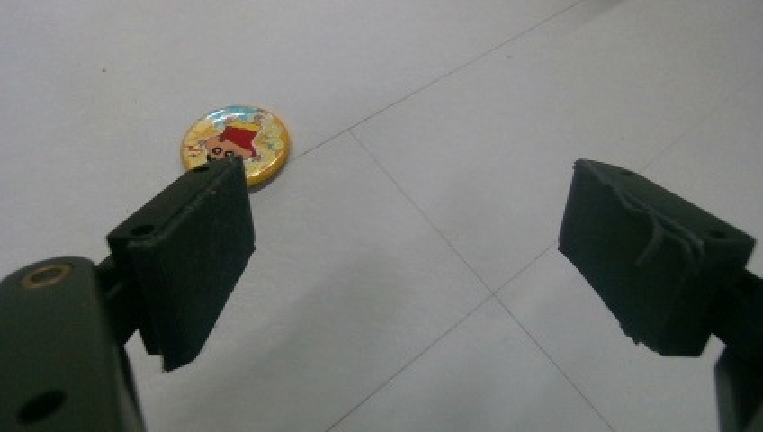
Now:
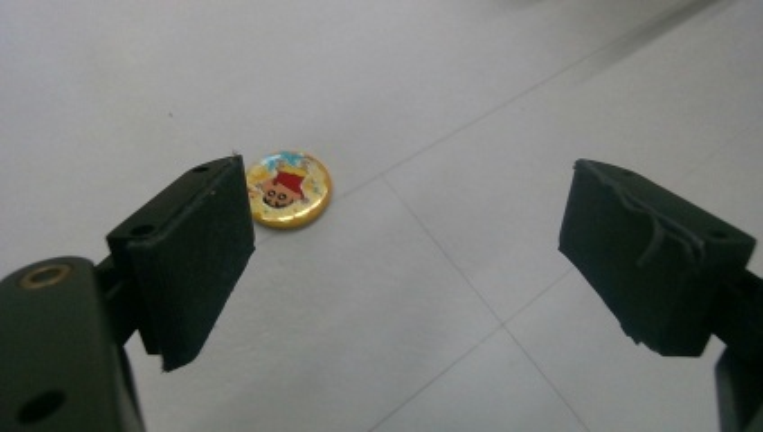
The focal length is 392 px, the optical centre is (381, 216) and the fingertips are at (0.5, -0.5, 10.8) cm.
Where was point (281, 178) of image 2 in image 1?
[229, 134]
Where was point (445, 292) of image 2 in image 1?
[424, 258]
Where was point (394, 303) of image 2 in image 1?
[364, 272]
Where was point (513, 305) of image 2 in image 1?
[505, 271]
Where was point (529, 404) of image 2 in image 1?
[528, 386]
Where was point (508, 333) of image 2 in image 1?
[500, 304]
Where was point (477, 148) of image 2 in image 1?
[460, 98]
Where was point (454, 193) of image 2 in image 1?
[433, 148]
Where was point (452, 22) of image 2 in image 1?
out of view
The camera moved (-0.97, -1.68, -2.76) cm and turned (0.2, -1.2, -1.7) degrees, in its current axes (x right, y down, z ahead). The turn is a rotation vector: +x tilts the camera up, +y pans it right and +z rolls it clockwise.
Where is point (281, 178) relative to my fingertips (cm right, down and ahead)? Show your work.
Match in image 1: (229, 134)
Lens distortion: small
Corrected for the turn = (229, 134) rotated by (-0.2, 1.2, 1.7) degrees = (241, 132)
Parallax in y = 132 - 178 = -46 px
Pixels from centre = 132 - 216 = -84 px
Depth = (focal length * move down - pixels from centre * move ahead) / parallax = (392 * (-1.68) - (-84) * (-2.76)) / (-46) = (-658.56 - 231.84) / (-46) = -890.4 / (-46) = 19.4 cm
Right of the camera = (x - centre x) * depth / focal length = (281 - 381) * 19.4 / 392 = -4.9 cm
Down from the camera = (y - centre y) * depth / focal length = (178 - 216) * 19.4 / 392 = -1.9 cm
Offset = (right, down, depth) - fingertips = (-4.9, -1.9, 19.4) - (0.5, -0.5, 10.8) = (-5.4, -1.4, 8.6) cm
Between the fingers? no
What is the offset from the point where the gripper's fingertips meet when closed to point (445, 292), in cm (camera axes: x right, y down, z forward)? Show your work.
Match in image 1: (424, 258)
Lens distortion: small
Corrected for the turn = (424, 258) rotated by (-0.2, 1.2, 1.7) degrees = (431, 261)
Parallax in y = 261 - 292 = -31 px
Pixels from centre = 261 - 216 = 45 px
Depth = (focal length * move down - pixels from centre * move ahead) / parallax = (392 * (-1.68) - 45 * (-2.76)) / (-31) = (-658.56 - (-124.2)) / (-31) = -534.36 / (-31) = 17.2 cm
Right of the camera = (x - centre x) * depth / focal length = (445 - 381) * 17.2 / 392 = 2.8 cm
Down from the camera = (y - centre y) * depth / focal length = (292 - 216) * 17.2 / 392 = 3.3 cm
Offset = (right, down, depth) - fingertips = (2.8, 3.3, 17.2) - (0.5, -0.5, 10.8) = (2.3, 3.8, 6.4) cm
Between the fingers? no
